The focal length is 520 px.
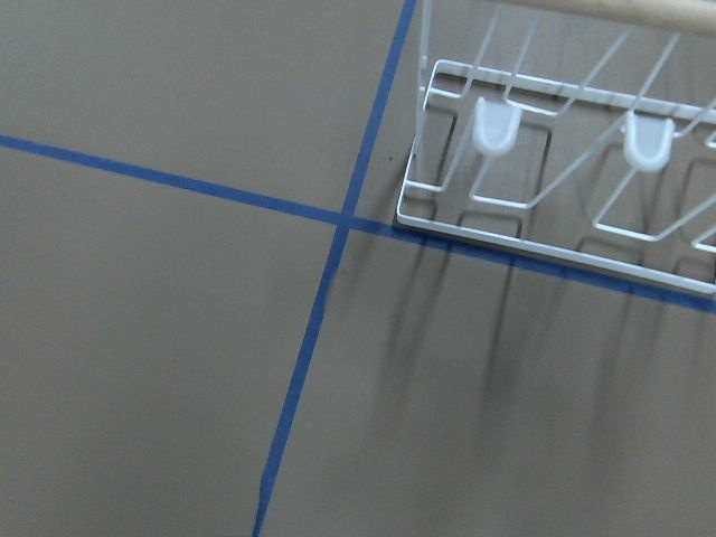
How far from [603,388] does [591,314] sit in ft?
0.170

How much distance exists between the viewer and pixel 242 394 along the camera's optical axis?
14.76 inches

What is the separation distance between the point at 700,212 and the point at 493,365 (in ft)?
0.644

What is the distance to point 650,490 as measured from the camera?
1.111 ft

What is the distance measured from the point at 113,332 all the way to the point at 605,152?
0.405 meters

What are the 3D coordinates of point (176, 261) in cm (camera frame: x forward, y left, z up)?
(40.7, 14.4, 0.4)

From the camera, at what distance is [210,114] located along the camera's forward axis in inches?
17.37

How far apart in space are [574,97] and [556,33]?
0.215 feet

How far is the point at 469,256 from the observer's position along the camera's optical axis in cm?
38.9

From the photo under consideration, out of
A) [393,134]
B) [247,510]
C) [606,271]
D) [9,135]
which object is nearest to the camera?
[247,510]

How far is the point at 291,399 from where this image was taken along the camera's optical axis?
14.62 inches

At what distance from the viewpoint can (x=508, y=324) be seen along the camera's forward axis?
14.72 inches

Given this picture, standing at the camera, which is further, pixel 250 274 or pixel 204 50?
pixel 204 50

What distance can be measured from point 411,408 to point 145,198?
269 millimetres

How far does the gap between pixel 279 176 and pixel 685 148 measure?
0.319 meters

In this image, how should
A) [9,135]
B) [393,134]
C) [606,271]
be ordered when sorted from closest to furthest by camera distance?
[606,271] → [393,134] → [9,135]

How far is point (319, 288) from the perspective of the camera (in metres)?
0.392

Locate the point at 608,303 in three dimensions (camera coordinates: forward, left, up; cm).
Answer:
(37.3, -17.9, -2.7)

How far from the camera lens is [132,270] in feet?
1.337

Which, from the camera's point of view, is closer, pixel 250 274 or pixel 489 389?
pixel 489 389

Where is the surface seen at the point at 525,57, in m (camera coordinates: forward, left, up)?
(0.433, -0.139, 0.175)

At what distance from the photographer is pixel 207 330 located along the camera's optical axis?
39.0 centimetres

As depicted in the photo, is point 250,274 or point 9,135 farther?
point 9,135
